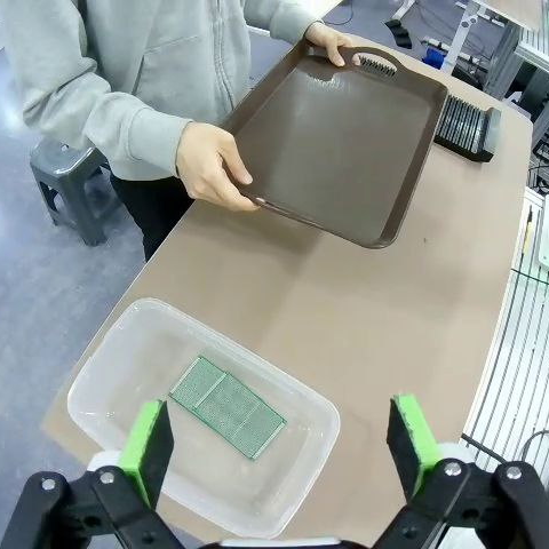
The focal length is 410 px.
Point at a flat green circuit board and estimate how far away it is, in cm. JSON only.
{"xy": [228, 405], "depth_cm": 58.4}
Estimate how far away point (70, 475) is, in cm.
124.5
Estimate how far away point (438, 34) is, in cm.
267.1
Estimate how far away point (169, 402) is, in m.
0.581
